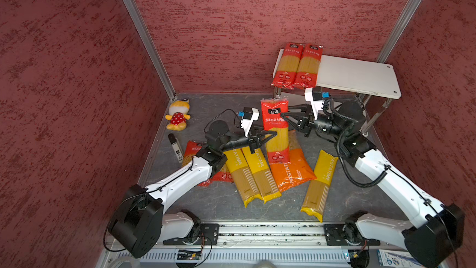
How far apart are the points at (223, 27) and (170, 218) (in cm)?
79.6
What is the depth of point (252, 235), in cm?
76.7
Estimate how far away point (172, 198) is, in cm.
47.3
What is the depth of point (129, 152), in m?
0.86
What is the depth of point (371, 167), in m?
0.50
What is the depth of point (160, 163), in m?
0.94
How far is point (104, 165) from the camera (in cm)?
72.3
